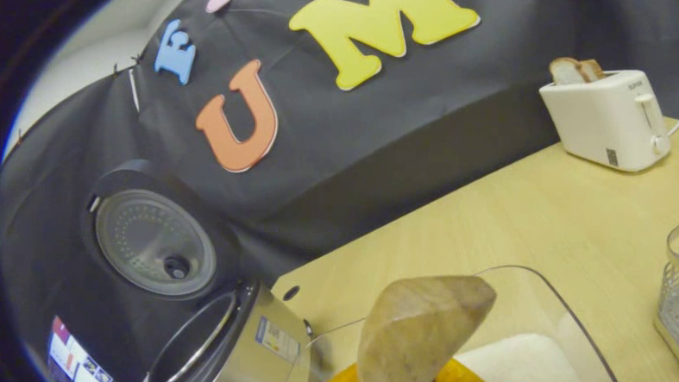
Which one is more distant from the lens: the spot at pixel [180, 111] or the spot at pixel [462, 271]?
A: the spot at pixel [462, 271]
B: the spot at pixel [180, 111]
B: the spot at pixel [180, 111]
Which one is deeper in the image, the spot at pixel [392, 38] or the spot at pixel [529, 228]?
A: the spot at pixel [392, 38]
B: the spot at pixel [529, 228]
A: the spot at pixel [392, 38]
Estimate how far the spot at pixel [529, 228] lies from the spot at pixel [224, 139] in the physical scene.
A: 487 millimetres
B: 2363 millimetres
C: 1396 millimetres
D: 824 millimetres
D: 824 millimetres
